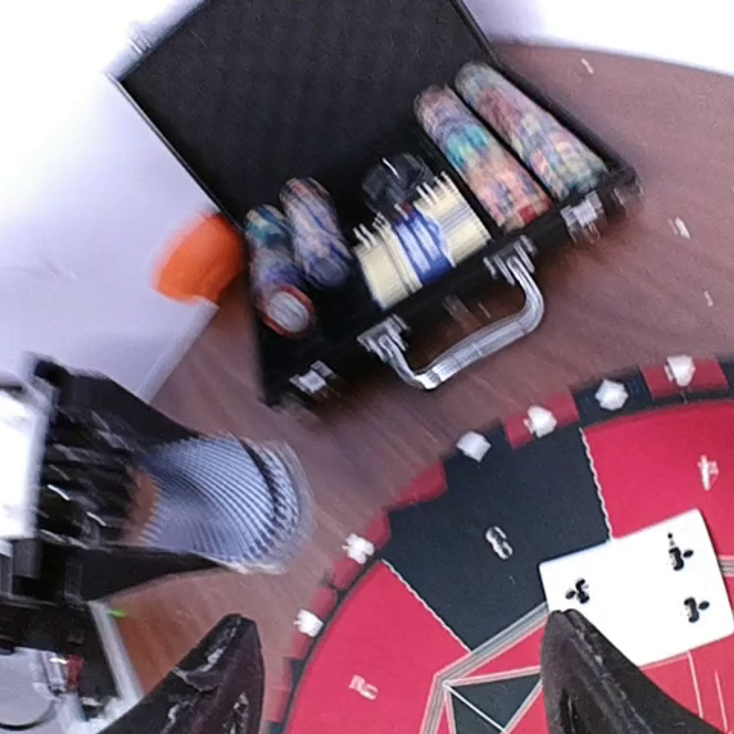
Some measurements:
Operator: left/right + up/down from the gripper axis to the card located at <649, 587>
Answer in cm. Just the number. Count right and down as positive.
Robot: [+12.0, +9.5]
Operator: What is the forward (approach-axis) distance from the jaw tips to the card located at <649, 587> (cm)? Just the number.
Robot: 8.9
